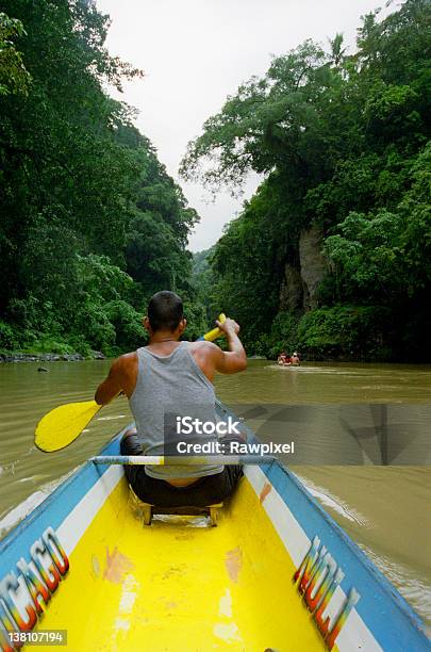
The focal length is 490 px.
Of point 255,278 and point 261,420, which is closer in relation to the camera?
point 261,420

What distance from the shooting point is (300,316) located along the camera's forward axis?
75.3 feet

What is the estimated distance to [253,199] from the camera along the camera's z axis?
1004 inches

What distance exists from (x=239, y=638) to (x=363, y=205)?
61.9 feet

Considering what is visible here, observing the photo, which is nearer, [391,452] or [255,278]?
[391,452]

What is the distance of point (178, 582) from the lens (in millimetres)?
1797

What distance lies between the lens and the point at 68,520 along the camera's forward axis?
1.67 meters

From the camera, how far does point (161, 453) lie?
2.11 meters

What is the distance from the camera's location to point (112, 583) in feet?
5.78

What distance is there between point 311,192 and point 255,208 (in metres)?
4.56

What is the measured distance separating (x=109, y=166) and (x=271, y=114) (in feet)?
35.7

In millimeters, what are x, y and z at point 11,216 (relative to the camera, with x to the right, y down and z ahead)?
(-5056, -2699, 12242)

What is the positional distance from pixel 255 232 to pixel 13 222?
14281 millimetres

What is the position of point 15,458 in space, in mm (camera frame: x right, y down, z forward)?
(-1522, 1008, 3764)

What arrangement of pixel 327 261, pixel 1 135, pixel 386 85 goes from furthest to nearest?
1. pixel 327 261
2. pixel 386 85
3. pixel 1 135

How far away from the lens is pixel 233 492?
241 centimetres

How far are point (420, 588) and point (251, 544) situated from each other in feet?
2.14

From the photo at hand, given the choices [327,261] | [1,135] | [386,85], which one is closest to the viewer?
[1,135]

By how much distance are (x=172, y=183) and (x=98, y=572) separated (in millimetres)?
41353

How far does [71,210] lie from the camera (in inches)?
479

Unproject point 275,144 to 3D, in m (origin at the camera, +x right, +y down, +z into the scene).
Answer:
(2.50, -7.60, 20.72)

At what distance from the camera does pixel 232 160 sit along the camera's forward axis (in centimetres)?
2245

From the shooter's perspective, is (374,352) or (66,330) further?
(66,330)
